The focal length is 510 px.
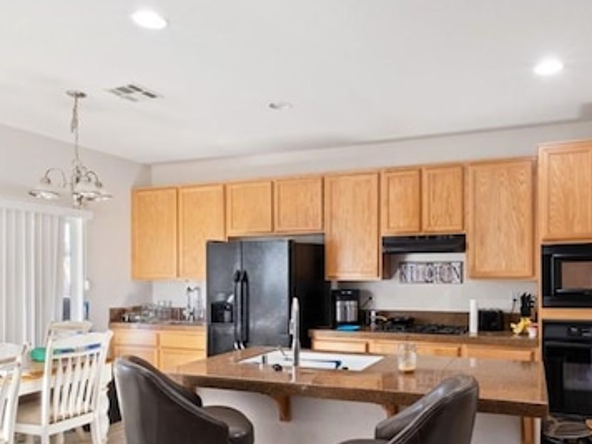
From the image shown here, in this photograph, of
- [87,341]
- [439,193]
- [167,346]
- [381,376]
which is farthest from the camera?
[167,346]

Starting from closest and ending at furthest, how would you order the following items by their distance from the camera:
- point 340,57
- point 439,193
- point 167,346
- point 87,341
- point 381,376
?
point 381,376 < point 340,57 < point 87,341 < point 439,193 < point 167,346

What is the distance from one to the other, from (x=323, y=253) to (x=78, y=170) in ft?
7.09

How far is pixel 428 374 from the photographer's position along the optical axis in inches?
87.5

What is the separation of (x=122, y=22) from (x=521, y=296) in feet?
11.7

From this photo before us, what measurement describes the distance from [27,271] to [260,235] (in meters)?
2.06

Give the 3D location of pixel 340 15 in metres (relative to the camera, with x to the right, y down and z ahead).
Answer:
(0.23, -1.00, 2.62)

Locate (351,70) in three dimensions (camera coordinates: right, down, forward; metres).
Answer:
(0.36, -0.94, 3.30)

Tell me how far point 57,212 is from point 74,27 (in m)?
2.56

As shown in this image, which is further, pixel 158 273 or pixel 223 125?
pixel 158 273

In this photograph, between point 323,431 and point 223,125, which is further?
point 223,125

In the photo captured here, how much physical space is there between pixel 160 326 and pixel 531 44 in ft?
13.7

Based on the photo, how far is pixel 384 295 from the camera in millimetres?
4866

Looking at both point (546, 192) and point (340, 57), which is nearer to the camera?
point (340, 57)

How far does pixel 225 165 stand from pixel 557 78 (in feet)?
11.8

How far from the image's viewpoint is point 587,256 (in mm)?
3497

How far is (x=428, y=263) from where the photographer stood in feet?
15.2

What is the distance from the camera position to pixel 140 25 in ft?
9.22

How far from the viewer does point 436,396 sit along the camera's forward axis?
5.45ft

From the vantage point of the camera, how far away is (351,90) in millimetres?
3641

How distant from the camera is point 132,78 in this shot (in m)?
3.55

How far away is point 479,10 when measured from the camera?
251cm

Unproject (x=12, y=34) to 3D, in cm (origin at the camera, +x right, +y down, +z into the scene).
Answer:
(-146, -96, 295)
